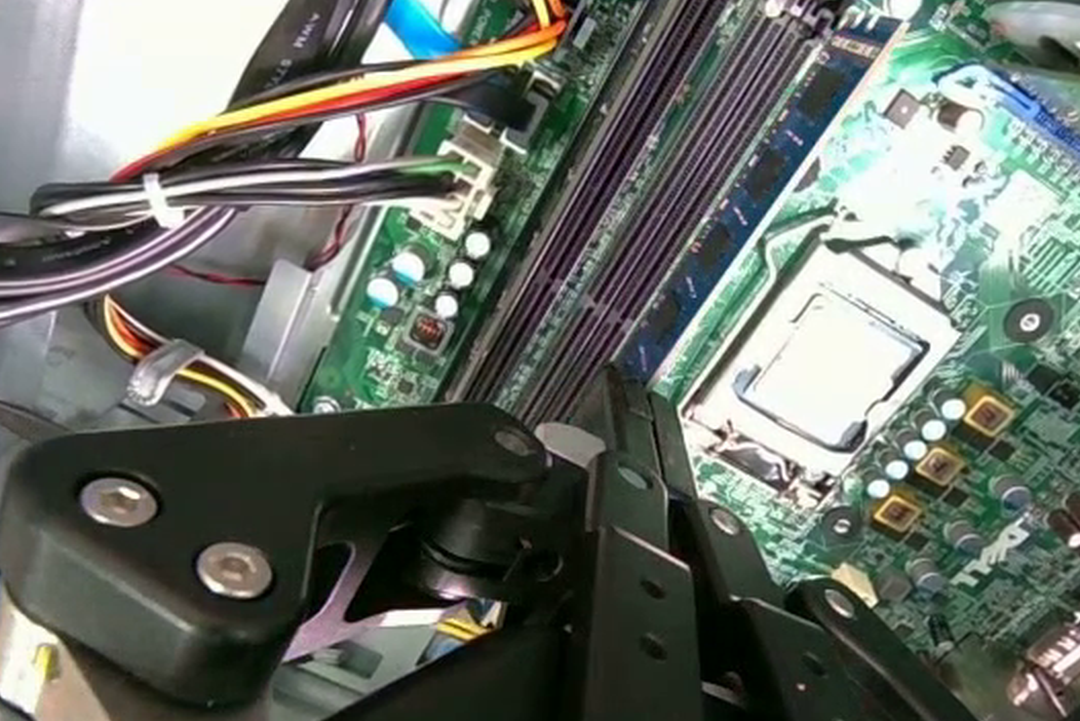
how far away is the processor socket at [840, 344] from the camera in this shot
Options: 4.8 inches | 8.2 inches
8.2 inches
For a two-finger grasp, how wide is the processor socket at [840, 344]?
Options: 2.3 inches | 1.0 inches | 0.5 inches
2.3 inches
